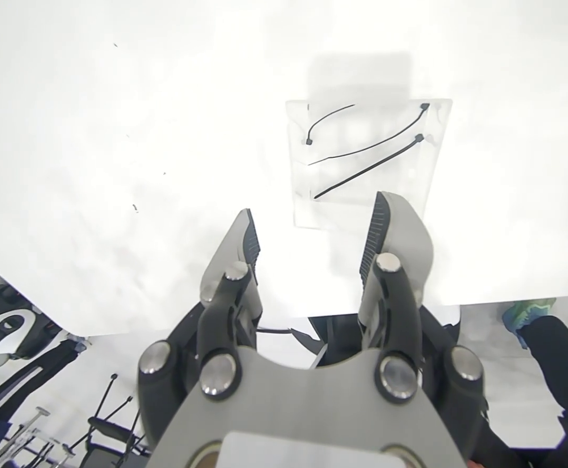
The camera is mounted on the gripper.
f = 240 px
Question: What depth does the camera see the surface at (264, 39) at, in m?
Answer: 0.153 m

Question: What depth does the camera see the surface at (111, 92) at, in m?
Answer: 0.221 m

Question: Say how far the surface at (357, 50) is from the surface at (331, 121). (in m)
Answer: 0.048 m

